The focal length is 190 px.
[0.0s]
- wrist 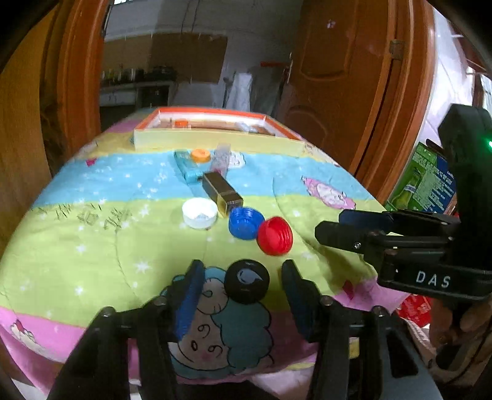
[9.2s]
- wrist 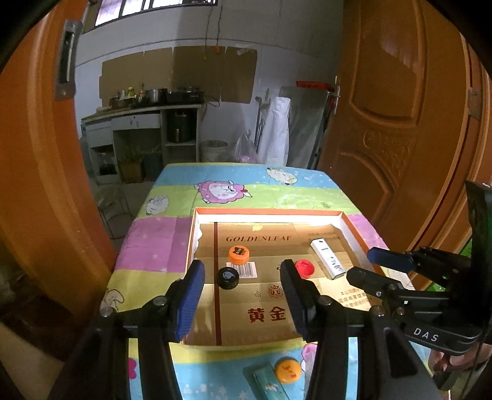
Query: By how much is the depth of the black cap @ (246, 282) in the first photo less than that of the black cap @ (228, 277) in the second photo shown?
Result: 11.9 centimeters
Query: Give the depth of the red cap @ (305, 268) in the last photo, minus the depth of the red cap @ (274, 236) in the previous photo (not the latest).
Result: 11.9 centimeters
